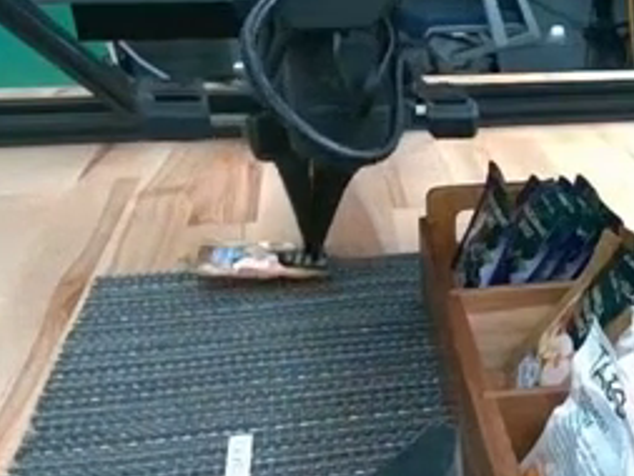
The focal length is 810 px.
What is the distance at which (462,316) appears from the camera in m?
0.331

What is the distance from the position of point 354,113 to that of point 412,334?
113 mm

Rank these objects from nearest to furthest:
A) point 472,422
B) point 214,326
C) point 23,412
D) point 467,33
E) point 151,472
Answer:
point 472,422
point 151,472
point 23,412
point 214,326
point 467,33

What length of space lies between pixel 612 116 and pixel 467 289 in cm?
43.1

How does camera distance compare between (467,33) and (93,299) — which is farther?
(467,33)

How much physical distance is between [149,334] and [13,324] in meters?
0.073

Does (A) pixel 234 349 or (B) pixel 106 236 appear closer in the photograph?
(A) pixel 234 349

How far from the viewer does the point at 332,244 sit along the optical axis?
525mm

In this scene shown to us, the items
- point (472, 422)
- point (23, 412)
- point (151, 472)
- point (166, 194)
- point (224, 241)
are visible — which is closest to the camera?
point (472, 422)

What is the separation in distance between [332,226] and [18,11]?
0.309 meters

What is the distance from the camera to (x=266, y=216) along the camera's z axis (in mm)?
575

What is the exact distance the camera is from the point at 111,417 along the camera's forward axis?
0.378 m

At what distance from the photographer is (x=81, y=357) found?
1.404ft

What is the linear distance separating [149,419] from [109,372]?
0.162 feet

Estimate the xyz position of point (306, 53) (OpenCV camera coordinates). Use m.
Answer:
(-0.002, -0.084, 0.396)

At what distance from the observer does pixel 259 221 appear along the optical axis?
566 millimetres

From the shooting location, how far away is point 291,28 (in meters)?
0.379

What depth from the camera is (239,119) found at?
49.3 centimetres

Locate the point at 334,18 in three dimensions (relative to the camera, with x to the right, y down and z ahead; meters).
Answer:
(0.010, -0.095, 0.372)

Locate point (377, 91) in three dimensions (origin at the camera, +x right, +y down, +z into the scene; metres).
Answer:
(0.031, -0.070, 0.406)

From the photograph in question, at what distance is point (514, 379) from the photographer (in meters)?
0.338

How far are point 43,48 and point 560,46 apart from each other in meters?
1.968
